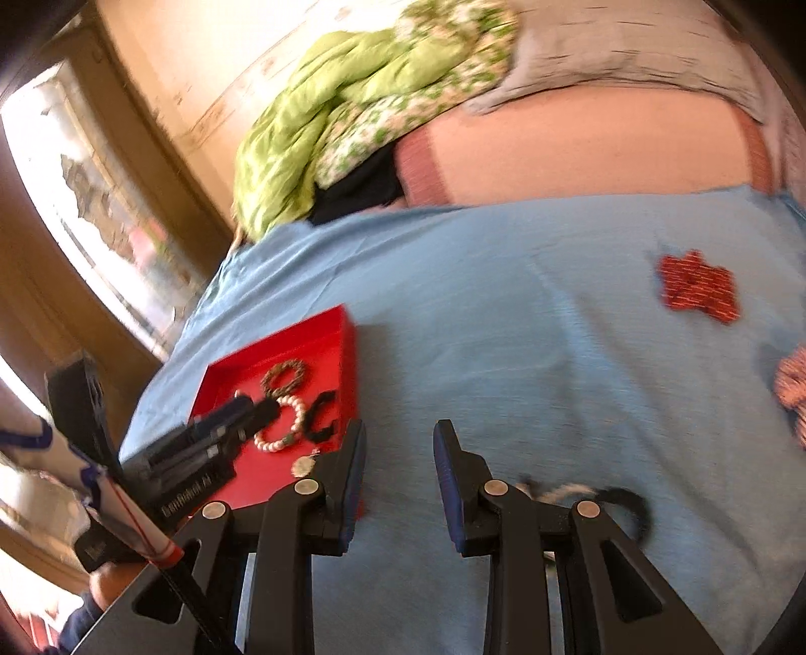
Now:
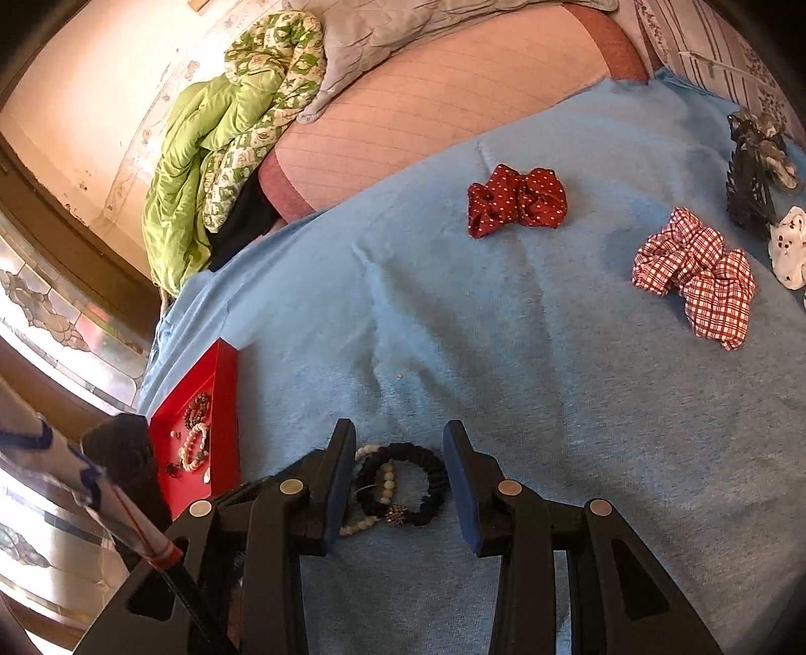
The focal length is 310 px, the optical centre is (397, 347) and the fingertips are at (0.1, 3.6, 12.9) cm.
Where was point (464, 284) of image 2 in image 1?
[660, 348]
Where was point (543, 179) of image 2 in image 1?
[725, 279]
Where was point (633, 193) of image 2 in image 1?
[772, 313]
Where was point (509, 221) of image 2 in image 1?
[699, 306]
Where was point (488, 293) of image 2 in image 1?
[680, 365]
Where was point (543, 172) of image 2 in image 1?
[723, 271]
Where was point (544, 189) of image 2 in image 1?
[724, 288]
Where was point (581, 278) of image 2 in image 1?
[742, 377]
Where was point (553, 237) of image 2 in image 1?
[722, 331]
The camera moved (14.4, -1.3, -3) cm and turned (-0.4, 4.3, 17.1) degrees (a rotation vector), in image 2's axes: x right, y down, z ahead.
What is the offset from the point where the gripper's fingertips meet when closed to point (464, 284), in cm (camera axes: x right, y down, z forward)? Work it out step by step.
Match in image 1: (660, 348)
Lens distortion: too large to triangulate
Depth ~ 23.5 cm
Right of the camera ~ 5.2 cm
Down from the camera ~ -4.9 cm
Offset = (right, down, depth) - fingertips = (5.2, -4.9, 23.5) - (0.1, 3.6, 12.9) = (5.1, -8.5, 10.6) cm
Between the fingers? no
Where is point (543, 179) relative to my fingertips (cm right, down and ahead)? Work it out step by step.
Match in image 1: (725, 279)
Lens distortion: too large to triangulate
Depth ~ 20.7 cm
Right of the camera ~ 12.0 cm
Down from the camera ~ -13.8 cm
Offset = (right, down, depth) - fingertips = (12.0, -13.8, 20.7) - (0.1, 3.6, 12.9) = (11.9, -17.4, 7.8) cm
Between the fingers? no
